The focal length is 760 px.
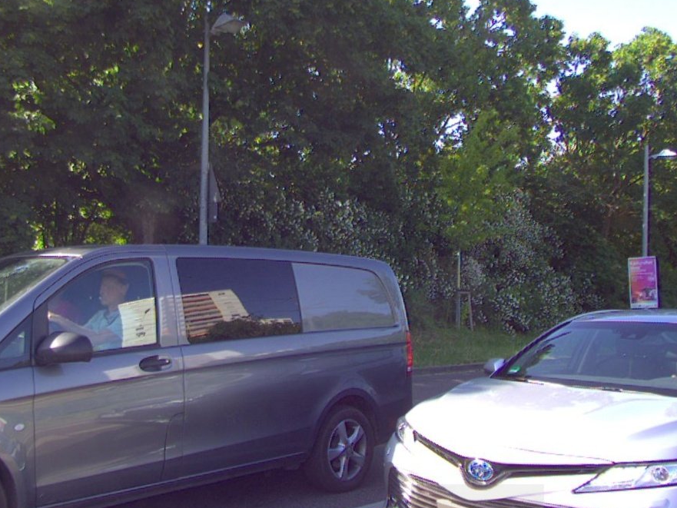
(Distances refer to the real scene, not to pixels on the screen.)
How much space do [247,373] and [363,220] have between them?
19.8m

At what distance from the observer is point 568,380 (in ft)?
16.6

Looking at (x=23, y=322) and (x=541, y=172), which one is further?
(x=541, y=172)

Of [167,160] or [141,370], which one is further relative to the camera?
[167,160]

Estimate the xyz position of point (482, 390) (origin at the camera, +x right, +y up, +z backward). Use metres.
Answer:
(0.88, -0.82, -4.90)

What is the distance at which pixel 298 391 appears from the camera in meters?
5.61

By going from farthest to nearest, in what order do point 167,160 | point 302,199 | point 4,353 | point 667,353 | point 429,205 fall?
point 429,205 → point 302,199 → point 167,160 → point 667,353 → point 4,353

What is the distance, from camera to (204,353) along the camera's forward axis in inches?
197

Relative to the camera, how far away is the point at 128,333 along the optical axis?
4891 millimetres

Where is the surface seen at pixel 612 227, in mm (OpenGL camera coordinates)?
(10776, 947, -32815)

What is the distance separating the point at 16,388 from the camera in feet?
13.1

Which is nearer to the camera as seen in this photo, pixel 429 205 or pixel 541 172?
pixel 429 205

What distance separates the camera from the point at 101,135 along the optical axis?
13.1 metres

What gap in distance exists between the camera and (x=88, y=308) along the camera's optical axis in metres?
5.75

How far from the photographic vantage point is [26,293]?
4.20 m

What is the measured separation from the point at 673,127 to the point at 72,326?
30.6m

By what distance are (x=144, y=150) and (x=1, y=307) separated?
1018cm

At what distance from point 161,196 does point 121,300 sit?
397 inches

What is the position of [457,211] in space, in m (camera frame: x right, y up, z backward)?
(3.47, 1.19, -23.92)

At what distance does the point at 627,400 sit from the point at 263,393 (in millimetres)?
2277

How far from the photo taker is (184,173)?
14.8 m

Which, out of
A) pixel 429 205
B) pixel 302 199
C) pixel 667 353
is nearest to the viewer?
pixel 667 353

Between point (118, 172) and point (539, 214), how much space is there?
22362 millimetres
